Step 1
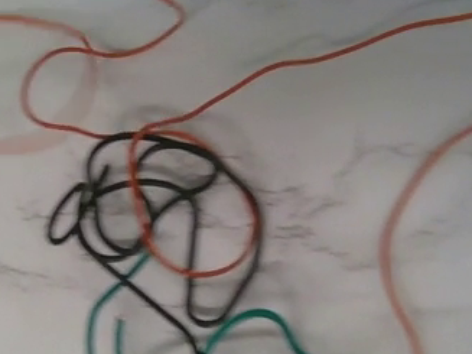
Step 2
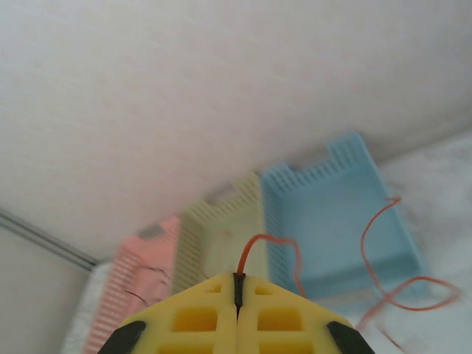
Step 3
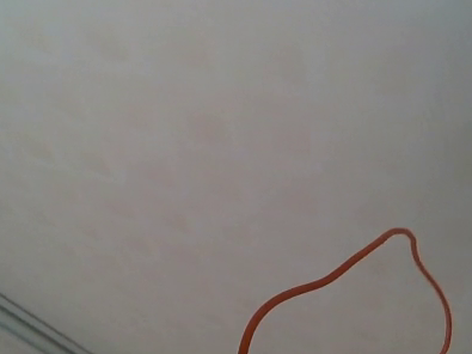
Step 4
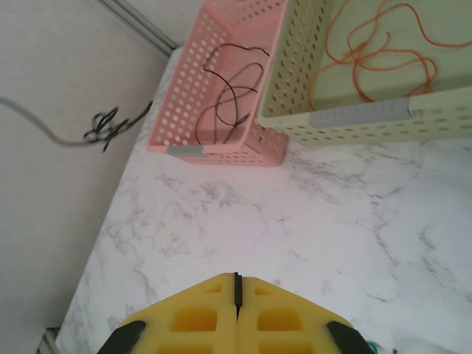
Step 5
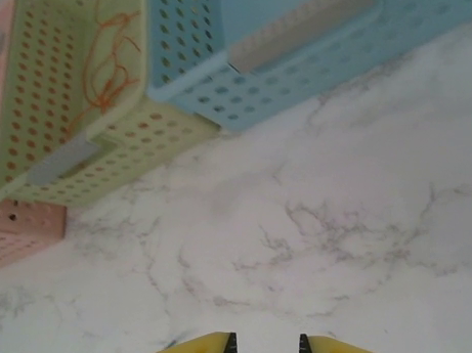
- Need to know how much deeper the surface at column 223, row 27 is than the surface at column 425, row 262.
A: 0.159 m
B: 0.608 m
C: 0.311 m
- A
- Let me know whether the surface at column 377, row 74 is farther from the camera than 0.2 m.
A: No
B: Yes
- B
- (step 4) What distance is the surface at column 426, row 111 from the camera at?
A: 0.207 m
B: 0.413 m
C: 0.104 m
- A
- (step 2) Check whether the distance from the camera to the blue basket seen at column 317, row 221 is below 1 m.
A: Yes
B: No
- A
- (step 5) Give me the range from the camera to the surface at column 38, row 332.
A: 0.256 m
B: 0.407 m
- B
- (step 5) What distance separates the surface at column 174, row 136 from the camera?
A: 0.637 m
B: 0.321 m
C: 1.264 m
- B
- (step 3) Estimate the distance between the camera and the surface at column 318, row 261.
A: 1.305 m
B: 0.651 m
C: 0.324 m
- C
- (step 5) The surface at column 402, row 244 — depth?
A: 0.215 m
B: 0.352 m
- A
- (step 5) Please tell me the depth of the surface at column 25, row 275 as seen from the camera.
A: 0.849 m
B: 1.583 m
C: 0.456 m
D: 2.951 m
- C
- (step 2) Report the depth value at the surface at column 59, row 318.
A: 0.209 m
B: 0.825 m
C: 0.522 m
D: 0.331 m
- B
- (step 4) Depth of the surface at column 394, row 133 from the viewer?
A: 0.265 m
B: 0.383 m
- A
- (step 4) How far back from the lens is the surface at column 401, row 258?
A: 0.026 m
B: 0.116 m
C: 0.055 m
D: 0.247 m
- D
